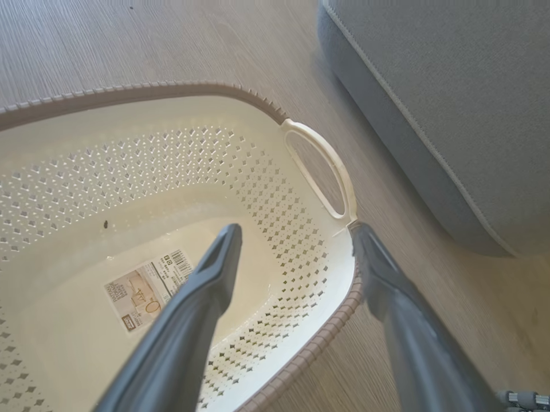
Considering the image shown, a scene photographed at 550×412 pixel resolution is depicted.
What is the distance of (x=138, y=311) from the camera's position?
0.293 m

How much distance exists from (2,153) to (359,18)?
18.05 inches

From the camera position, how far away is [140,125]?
24.5 centimetres

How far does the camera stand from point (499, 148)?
32.8cm

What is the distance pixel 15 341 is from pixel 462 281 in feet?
1.977

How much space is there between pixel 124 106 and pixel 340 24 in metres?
0.385

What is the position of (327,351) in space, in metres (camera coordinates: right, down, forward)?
(0.065, 0.182, 0.347)

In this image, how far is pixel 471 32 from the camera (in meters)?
0.307

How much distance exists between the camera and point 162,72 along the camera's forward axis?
1.408 feet

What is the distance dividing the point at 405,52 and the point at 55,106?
411mm

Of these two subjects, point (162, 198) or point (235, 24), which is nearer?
point (162, 198)

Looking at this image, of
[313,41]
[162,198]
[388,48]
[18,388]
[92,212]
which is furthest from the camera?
[313,41]

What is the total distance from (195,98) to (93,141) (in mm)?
87

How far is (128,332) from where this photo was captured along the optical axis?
28.3 cm

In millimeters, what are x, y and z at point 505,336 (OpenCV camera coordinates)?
(420, 241, 463)

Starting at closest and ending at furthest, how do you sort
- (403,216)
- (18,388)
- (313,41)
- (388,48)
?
(18,388)
(388,48)
(403,216)
(313,41)

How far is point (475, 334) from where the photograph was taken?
1.441 ft

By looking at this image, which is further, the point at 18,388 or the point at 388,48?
the point at 388,48

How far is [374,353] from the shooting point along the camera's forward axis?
1.204ft

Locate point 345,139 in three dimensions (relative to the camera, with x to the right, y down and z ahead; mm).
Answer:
(131, -126, 512)

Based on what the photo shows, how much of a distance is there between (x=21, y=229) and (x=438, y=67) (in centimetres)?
49.1

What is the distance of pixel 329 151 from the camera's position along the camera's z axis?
24.0 centimetres

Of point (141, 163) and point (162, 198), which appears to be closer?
point (141, 163)
